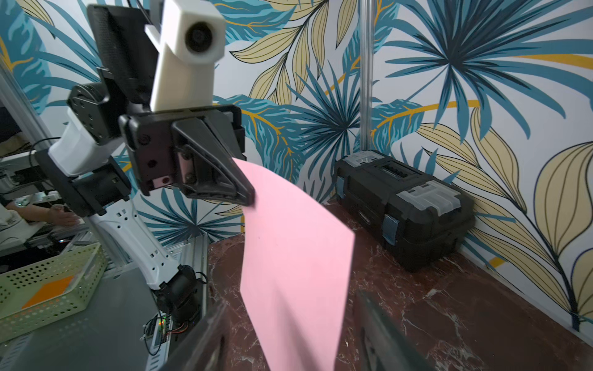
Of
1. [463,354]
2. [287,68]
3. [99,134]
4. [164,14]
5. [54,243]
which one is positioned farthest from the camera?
[54,243]

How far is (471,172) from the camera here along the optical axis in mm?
548

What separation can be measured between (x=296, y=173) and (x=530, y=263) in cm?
69.3

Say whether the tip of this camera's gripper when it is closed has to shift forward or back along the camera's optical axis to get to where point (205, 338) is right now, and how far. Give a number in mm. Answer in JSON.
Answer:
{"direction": "back", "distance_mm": 27}

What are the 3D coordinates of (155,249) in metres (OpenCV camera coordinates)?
(-0.301, 0.139, 0.461)

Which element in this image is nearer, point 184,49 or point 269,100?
point 184,49

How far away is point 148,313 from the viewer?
0.582m

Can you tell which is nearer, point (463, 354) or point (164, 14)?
point (164, 14)

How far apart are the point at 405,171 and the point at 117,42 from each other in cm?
70.7

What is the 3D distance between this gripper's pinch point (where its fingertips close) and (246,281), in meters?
0.092

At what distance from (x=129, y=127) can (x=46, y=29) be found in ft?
2.126

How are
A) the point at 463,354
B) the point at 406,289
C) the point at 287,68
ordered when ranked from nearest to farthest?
the point at 463,354 < the point at 406,289 < the point at 287,68

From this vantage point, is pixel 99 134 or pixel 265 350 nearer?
pixel 265 350

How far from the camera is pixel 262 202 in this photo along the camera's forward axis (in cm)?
13.9

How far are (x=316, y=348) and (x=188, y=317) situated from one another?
0.567 m

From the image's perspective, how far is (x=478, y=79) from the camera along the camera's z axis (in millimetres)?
483

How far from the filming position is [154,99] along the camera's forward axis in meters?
0.162

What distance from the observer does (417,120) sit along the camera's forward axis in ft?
2.159

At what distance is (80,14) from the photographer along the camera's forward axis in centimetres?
49.8

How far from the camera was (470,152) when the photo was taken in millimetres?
537

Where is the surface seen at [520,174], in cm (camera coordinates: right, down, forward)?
(50.5, -1.5, 45.8)

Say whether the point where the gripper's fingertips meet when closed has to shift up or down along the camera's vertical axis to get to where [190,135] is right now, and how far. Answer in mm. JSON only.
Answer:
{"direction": "up", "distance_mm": 83}

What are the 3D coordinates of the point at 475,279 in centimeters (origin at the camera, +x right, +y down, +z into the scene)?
(47.1, 23.2, 53.0)

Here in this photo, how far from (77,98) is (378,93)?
81.4 centimetres

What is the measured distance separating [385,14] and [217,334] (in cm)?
86.1

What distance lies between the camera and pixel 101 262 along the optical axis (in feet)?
2.367

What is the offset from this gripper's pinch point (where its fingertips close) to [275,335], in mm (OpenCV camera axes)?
(-11, 39, 36)
